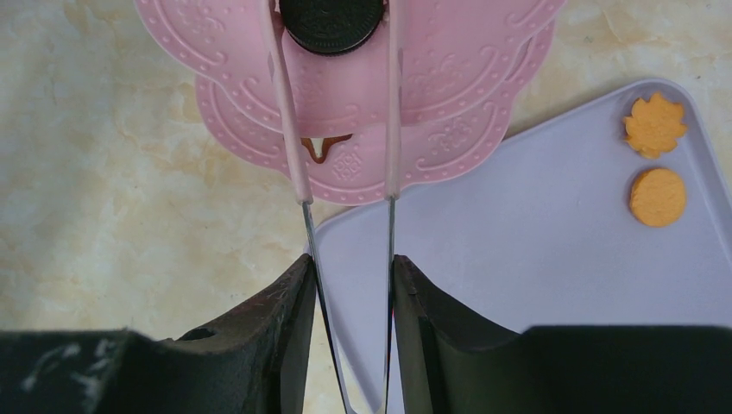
* **the black round left or right of hand:** left
* **axial distance tip to the black round:** 3.4 in
* **the lilac tray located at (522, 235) forward distance from tips along the approach axis:** 3.5 in
* **required lateral move for the lilac tray:** right
